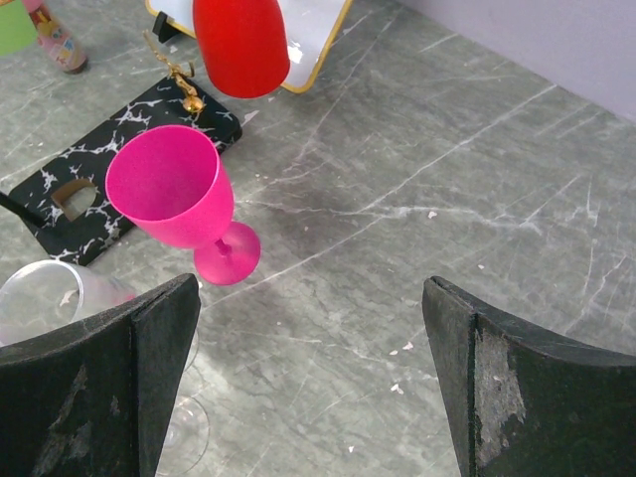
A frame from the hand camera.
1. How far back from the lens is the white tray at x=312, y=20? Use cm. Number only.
46.7
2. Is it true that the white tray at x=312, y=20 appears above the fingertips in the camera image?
yes
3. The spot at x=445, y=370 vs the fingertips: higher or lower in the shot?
lower
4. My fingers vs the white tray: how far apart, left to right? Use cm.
1.4 to the left
